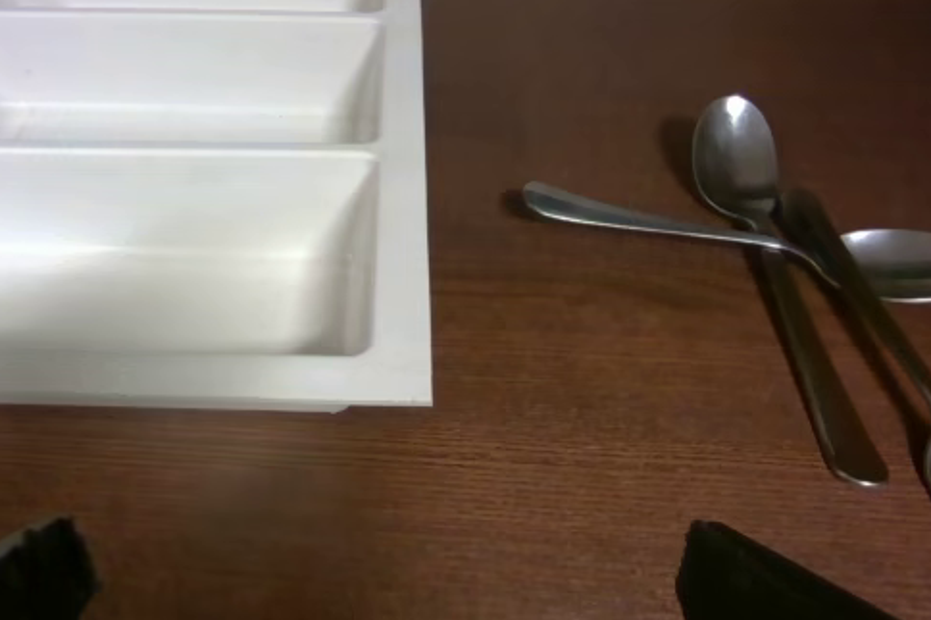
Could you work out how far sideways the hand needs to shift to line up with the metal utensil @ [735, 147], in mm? Right: 165 mm.
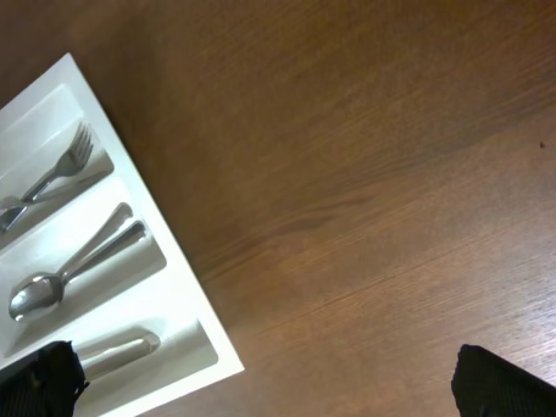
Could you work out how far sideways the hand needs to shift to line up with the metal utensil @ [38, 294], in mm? Left: 255 mm.
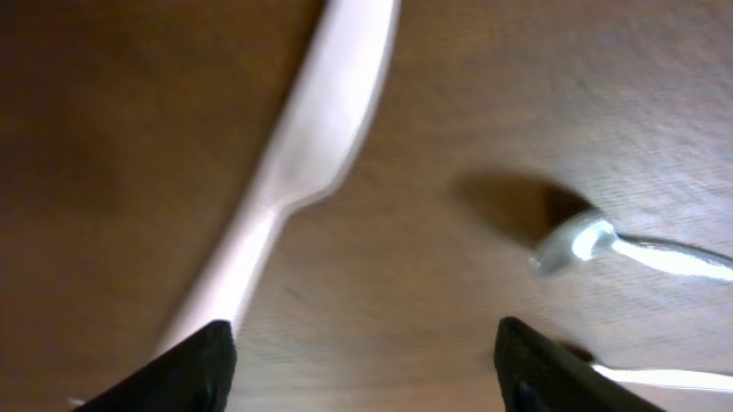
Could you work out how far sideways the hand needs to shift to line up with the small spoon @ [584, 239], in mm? Right: 83 mm.
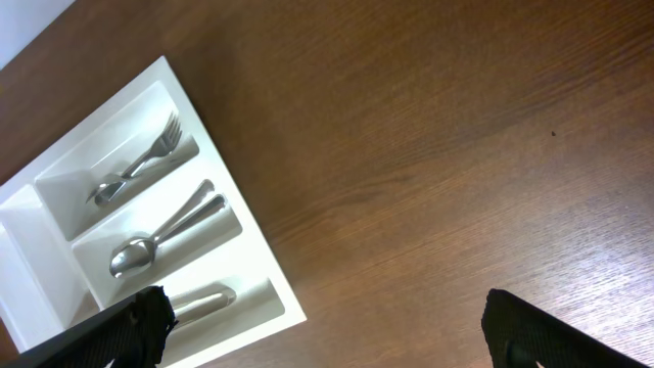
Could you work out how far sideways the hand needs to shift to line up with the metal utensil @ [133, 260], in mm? Left: 258 mm.
